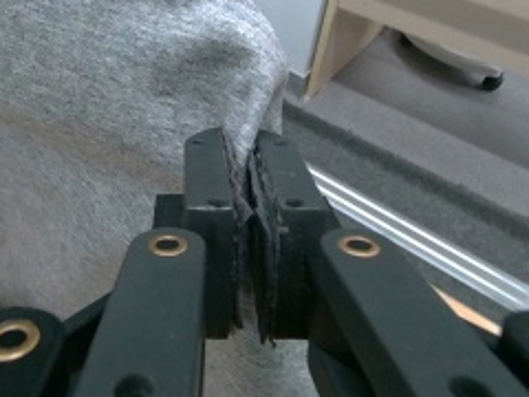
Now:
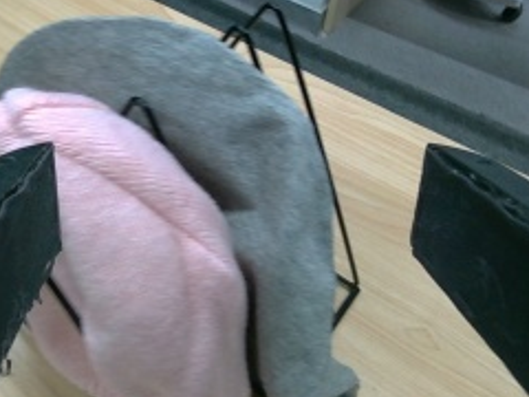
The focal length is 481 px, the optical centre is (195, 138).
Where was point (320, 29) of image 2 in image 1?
[304, 93]
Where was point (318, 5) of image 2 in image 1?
[302, 70]
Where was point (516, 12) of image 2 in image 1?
[497, 81]
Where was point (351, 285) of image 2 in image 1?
out of view
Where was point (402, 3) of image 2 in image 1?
[385, 68]
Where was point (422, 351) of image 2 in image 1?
out of view
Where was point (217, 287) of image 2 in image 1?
out of view
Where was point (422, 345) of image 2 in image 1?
out of view
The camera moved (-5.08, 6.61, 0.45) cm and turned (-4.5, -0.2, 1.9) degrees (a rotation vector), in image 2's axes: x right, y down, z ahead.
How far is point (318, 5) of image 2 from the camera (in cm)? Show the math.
Match in image 1: (302, 70)
Lens distortion: small
Corrected for the turn = (302, 70) rotated by (4.5, 0.2, -1.9) degrees = (302, 27)
Parallax in y = 27 - 5 = 22 px
Pixels from centre = 27 - 138 = -111 px
Depth = (focal length × move down - pixels from centre × move ahead) / parallax = (481 × 6.61 - (-111) × 0.45) / 22 = (3179.41 - (-49.95)) / 22 = 3229.36 / 22 = 146.8 cm
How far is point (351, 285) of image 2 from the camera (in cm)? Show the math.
Match in image 1: out of view, so can't triangulate
Estimated depth ≈ 31.7 cm
